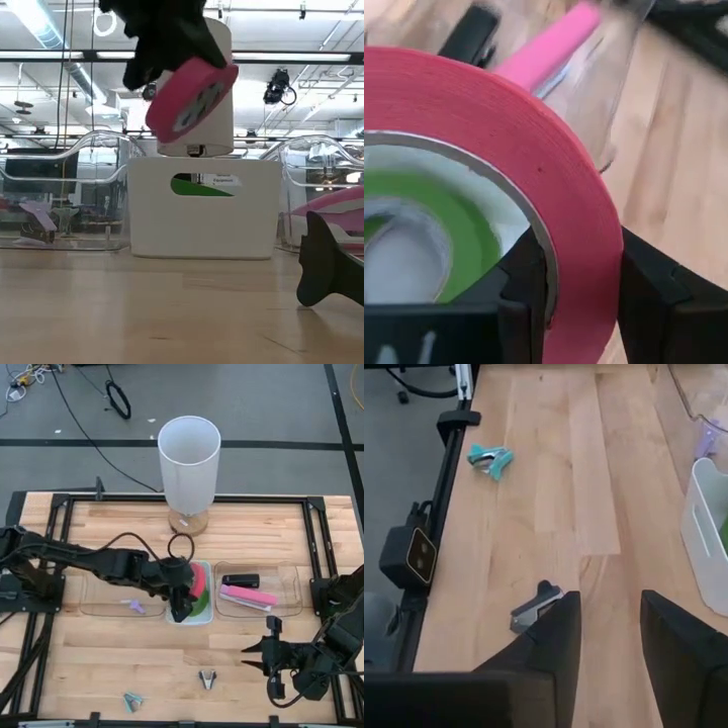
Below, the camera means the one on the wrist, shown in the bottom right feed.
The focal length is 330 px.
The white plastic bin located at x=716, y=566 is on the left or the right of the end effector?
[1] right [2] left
[1] right

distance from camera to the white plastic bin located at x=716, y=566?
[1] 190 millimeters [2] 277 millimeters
[2] 277 millimeters

